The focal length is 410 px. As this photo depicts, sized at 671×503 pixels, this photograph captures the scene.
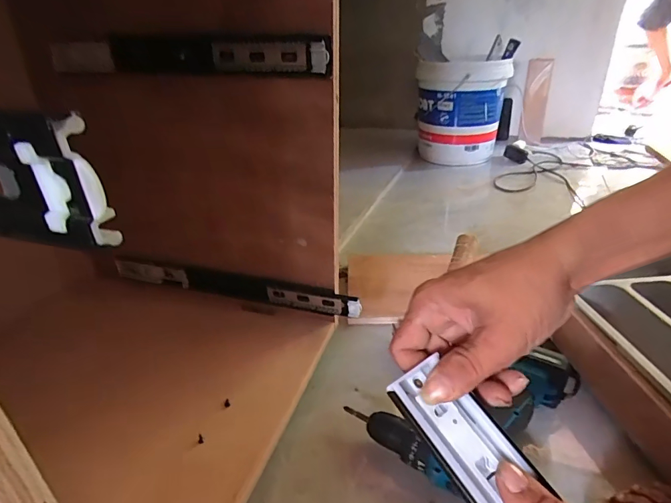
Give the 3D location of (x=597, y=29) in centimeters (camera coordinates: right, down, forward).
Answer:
(89.7, -76.1, 141.3)

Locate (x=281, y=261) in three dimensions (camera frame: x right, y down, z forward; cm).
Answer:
(-8.1, 1.6, 61.8)

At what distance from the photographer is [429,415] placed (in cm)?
25.5

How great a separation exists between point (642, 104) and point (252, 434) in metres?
2.350

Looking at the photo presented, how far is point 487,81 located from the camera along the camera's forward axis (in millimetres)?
1275

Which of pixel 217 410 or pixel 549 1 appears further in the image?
pixel 549 1

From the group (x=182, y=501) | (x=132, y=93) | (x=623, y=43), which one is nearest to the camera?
(x=182, y=501)

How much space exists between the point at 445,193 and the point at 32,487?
1153 millimetres

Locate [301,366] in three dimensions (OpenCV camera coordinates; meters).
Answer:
(-0.047, 0.159, 0.567)

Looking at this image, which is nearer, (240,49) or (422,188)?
(240,49)

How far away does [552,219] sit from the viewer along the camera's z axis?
3.584 ft

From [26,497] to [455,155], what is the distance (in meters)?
1.394

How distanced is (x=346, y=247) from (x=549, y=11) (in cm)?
115.5

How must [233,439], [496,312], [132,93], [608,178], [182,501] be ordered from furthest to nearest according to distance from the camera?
[608,178] > [132,93] > [233,439] > [182,501] > [496,312]

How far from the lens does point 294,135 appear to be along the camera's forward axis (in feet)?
1.735

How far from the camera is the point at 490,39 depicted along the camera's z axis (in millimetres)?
1505

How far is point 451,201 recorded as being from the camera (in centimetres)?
115.5

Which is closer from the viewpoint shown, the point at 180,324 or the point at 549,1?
the point at 180,324

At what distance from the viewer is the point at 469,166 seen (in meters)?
1.396

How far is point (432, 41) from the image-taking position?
5.279 feet

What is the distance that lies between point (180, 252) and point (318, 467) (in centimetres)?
42.6

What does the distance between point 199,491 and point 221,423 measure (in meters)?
0.080

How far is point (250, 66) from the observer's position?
1.623 feet
